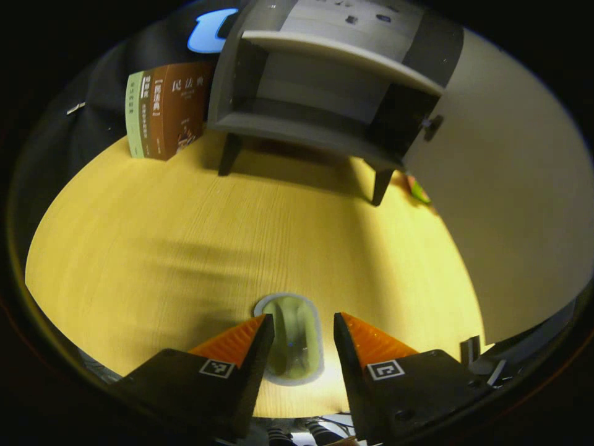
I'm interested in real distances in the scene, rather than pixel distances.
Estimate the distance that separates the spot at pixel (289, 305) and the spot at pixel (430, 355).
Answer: ~17.6 cm
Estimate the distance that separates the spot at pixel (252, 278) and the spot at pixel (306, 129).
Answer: ~29.6 cm
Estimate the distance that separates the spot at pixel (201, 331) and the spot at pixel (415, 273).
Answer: ~36.1 cm
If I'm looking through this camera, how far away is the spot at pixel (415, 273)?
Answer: ~31.1 cm
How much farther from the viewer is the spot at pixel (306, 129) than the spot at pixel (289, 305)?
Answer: ~10.8 cm
